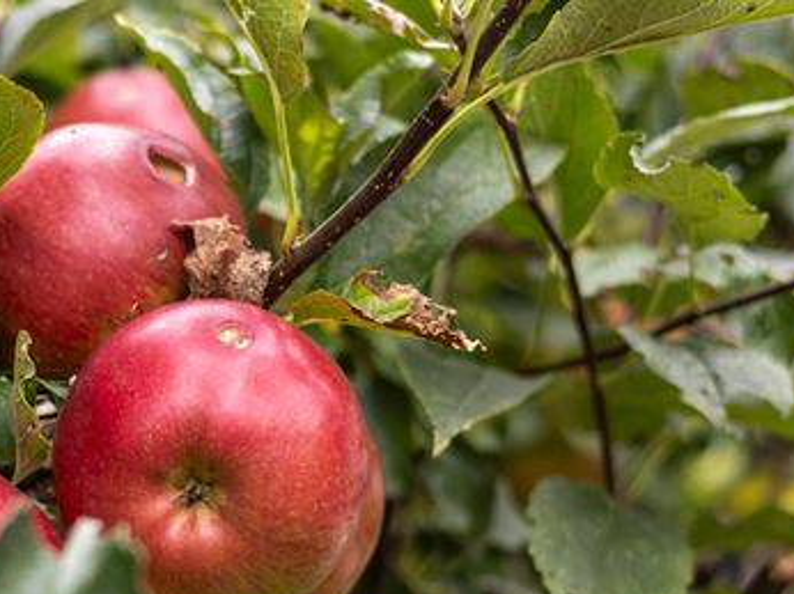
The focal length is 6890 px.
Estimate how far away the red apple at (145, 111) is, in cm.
163.6
